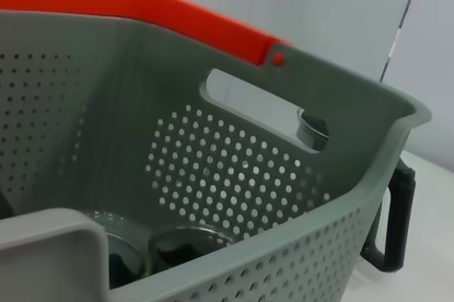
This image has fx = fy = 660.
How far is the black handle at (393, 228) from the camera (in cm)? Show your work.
Physical size ≈ 8.3 cm
Edge pixels: (377, 268), (414, 179)
Size in the image = sqrt((414 - 377)^2 + (268 - 179)^2) = 96 px
Depth = focal length * physical size / size in the image = 660 * 8.3 / 96 = 57.1 cm
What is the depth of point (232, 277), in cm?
26.2
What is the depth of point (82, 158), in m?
0.516
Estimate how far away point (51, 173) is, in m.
0.501
